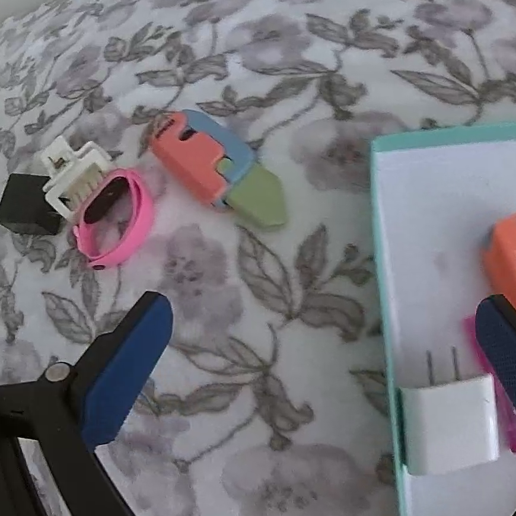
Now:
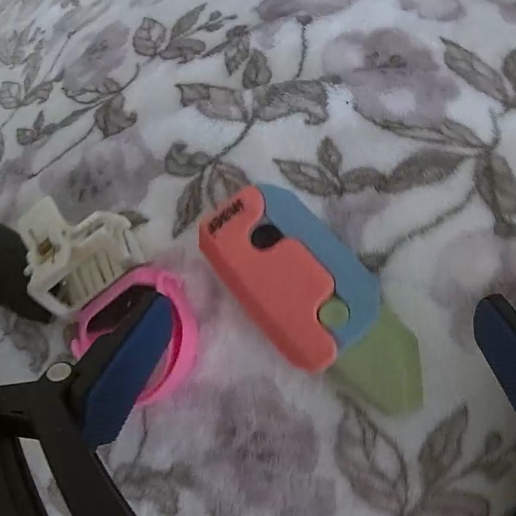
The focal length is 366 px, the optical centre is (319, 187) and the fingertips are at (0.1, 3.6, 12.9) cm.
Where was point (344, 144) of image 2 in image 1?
[238, 86]
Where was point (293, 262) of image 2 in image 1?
[201, 143]
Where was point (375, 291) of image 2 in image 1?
[249, 151]
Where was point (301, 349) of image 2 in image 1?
[206, 187]
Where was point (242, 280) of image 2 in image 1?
[173, 157]
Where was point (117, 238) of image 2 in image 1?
[103, 157]
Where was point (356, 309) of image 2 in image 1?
[237, 160]
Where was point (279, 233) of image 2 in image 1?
[194, 131]
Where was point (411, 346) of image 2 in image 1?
[277, 183]
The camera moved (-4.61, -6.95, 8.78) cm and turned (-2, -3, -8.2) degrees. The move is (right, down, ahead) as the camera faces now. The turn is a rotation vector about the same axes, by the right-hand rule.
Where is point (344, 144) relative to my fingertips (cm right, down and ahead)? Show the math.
Match in image 1: (238, 86)
Lens distortion: too large to triangulate
Depth by eye ≈ 16.5 cm
Right of the camera = (x − centre x) × depth ÷ focal length = (344 − 319) × 16.5 ÷ 366 = 1.1 cm
Down from the camera = (y − centre y) × depth ÷ focal length = (144 − 187) × 16.5 ÷ 366 = -1.9 cm
From the fingertips = (right, down, depth) − fingertips = (1.1, -1.9, 16.5) − (0.1, 3.6, 12.9) = (1.0, -5.5, 3.6) cm
Between the fingers? no
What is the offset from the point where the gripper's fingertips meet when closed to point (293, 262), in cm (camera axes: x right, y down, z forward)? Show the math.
Match in image 1: (201, 143)
Lens distortion: small
Without the rotation = (201, 143) rotated by (2, 3, 8.2) degrees = (229, 116)
Shift in y = 116 − 262 = -146 px
Pixels from centre = 116 − 187 = -71 px
Depth = (focal length × move down − pixels from centre × move ahead) ÷ shift = (366 × (-6.95) − (-71) × 8.78) ÷ (-146) = (-2543.7 − (-623.38)) ÷ (-146) = -1920.32 ÷ (-146) = 13.2 cm
Right of the camera = (x − centre x) × depth ÷ focal length = (293 − 319) × 13.2 ÷ 366 = -0.9 cm
Down from the camera = (y − centre y) × depth ÷ focal length = (262 − 187) × 13.2 ÷ 366 = 2.7 cm
From the fingertips = (right, down, depth) − fingertips = (-0.9, 2.7, 13.2) − (0.1, 3.6, 12.9) = (-1.0, -0.9, 0.3) cm
Between the fingers? maybe
